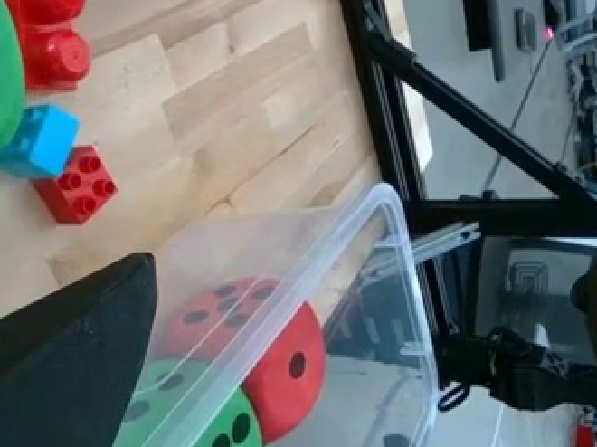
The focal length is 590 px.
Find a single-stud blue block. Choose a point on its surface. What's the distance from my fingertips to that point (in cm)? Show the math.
Where the fingertips would meet: pixel (369, 274), depth ≈ 11.0 cm
Single-stud blue block: pixel (33, 156), depth ≈ 27.8 cm
Forward = object depth − fingertip depth = 27.8 − 11.0 = 16.8 cm
Right of the fingertips ≈ -14.4 cm
Down from the fingertips ≈ -2.6 cm
Distance = √(forward² + right² + down²) = √(16.8² + (-14.4)² + (-2.6)²) = 22.3 cm
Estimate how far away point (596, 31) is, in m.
4.87
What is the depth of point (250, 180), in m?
0.48
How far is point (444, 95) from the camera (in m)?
0.62
